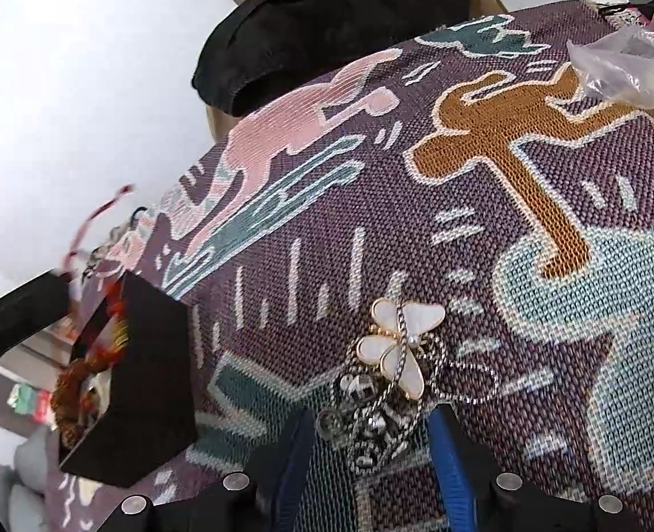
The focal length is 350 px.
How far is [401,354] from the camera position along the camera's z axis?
0.125 metres

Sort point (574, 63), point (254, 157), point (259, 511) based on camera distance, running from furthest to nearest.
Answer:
point (254, 157) > point (574, 63) > point (259, 511)

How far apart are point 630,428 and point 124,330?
0.248m

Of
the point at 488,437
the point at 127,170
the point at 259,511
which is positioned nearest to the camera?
the point at 259,511

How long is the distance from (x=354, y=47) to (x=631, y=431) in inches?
21.38

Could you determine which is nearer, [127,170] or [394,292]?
[394,292]

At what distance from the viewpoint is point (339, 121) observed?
0.300 m

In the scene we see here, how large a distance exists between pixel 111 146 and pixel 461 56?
68.77 inches

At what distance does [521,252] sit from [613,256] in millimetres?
41

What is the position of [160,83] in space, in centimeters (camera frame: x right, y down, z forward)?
(-76.2, -84.8, 131.8)

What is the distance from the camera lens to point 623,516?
0.043m

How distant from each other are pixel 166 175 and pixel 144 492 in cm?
175.1

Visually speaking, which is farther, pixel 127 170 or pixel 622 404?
pixel 127 170

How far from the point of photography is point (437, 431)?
0.314ft

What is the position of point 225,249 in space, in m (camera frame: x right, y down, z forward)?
(-0.080, -0.015, 0.272)

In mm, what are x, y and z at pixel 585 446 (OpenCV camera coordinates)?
(82, 55, 79)

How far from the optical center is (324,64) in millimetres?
479

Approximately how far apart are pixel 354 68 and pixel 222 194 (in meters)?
0.184

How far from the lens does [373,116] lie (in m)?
0.274

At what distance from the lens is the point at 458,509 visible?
0.212 ft

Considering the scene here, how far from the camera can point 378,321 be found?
134 millimetres

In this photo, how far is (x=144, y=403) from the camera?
167 mm

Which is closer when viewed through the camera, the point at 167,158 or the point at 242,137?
the point at 242,137
